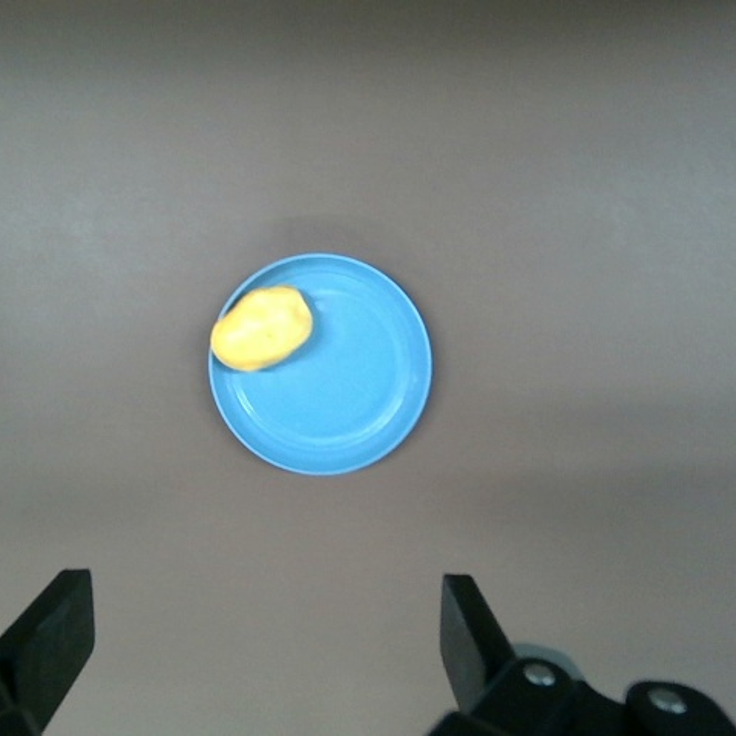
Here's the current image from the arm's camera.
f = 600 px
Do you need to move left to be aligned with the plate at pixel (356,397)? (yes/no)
no
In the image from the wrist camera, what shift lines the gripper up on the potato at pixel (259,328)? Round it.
3 cm left, 5 cm up
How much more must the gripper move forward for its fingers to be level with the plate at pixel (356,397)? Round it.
39 cm
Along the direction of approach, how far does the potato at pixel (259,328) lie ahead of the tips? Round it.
35 cm
